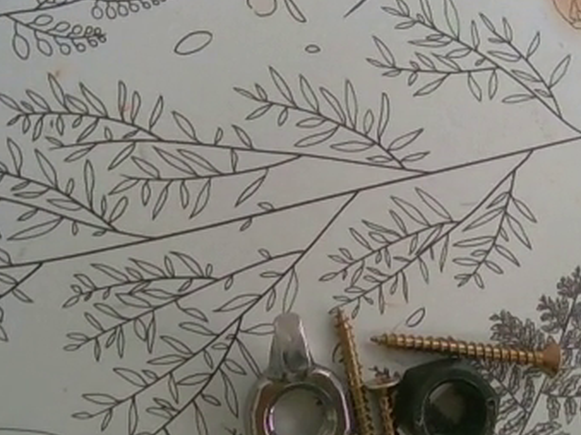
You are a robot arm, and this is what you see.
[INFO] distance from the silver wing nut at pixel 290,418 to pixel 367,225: 4 centimetres
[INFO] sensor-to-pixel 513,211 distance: 14 centimetres
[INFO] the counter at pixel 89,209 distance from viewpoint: 13 centimetres
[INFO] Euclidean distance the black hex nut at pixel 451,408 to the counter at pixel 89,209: 8 centimetres
